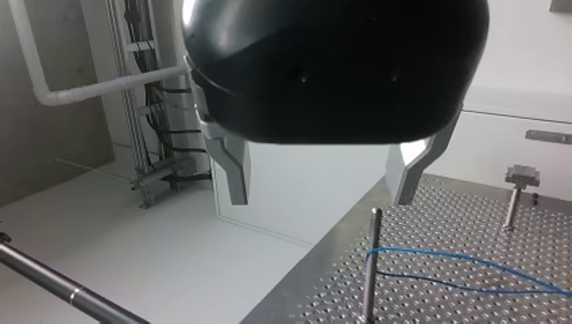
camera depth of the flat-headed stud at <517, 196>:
66.0 cm.
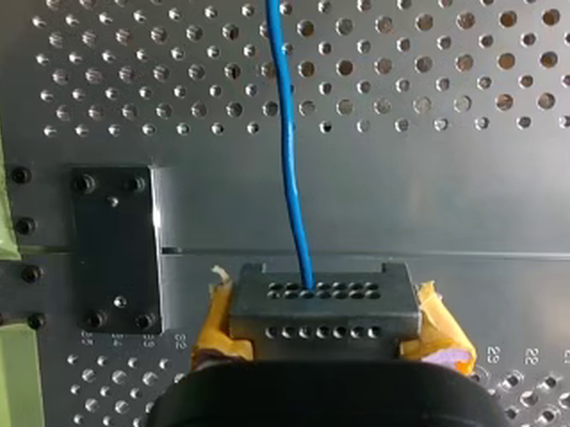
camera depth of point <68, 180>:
32.0 cm.
